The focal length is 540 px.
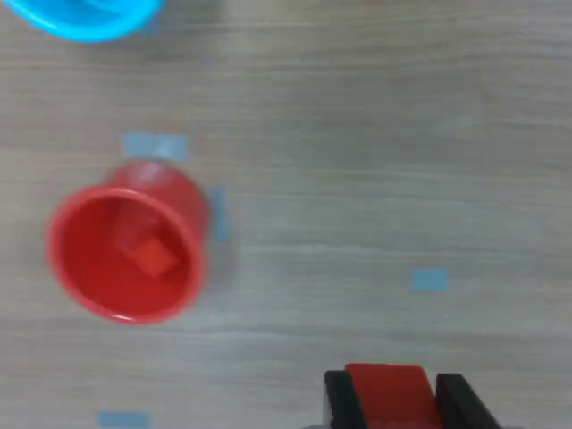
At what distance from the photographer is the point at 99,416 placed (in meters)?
0.490

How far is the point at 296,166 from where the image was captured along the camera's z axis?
38.4 centimetres

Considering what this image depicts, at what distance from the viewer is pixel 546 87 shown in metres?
0.355

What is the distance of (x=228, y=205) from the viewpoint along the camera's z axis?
1.307 feet

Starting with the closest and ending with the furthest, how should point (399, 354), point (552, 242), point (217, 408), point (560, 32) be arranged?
point (560, 32) → point (552, 242) → point (399, 354) → point (217, 408)

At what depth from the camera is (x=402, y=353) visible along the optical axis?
448mm

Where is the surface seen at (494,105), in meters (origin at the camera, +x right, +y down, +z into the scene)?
(0.137, -0.072, 0.361)

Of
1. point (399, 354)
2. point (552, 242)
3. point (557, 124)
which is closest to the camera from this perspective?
point (557, 124)

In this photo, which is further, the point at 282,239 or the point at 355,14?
the point at 282,239

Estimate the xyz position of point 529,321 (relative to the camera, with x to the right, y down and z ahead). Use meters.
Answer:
(0.190, 0.082, 0.429)

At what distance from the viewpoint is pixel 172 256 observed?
15.24 inches

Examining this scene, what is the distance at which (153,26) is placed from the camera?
0.349m

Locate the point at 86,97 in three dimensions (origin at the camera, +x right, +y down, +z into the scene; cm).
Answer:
(-13.3, -8.0, 37.0)

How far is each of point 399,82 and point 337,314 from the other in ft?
0.606

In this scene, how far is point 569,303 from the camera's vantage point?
0.421 meters

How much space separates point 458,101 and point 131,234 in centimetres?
24.7

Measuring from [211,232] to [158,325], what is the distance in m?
0.097

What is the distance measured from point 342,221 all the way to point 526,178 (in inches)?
5.10

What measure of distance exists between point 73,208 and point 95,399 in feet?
0.750

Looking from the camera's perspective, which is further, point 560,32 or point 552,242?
point 552,242

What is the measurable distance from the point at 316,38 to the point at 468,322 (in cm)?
24.7

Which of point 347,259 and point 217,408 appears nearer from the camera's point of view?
point 347,259

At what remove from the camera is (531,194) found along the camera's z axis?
1.265 ft
